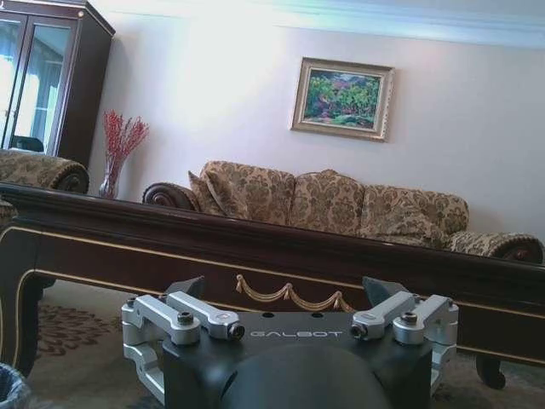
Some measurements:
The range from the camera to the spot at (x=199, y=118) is 10ft.
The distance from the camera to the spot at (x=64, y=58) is 9ft.
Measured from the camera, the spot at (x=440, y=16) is 9ft away.
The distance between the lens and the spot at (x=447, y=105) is 9ft.
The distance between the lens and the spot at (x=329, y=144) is 9ft.
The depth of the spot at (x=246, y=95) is 10ft.
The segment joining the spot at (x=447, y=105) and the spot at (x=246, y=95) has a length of 6ft.
